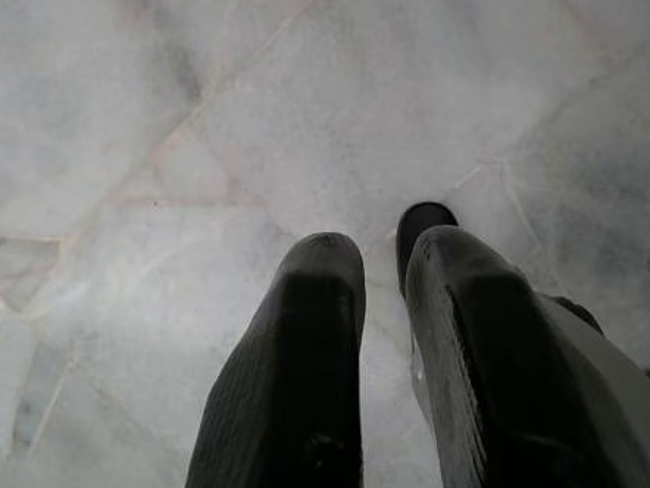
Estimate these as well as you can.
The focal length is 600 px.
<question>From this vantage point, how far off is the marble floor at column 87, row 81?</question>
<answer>68.6 centimeters.</answer>
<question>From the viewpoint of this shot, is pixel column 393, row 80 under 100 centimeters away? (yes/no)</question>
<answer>Yes.</answer>
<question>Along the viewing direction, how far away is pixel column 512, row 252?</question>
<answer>64.9 centimeters.</answer>
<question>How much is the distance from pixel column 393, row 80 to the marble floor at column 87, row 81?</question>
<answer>35.2 centimeters.</answer>
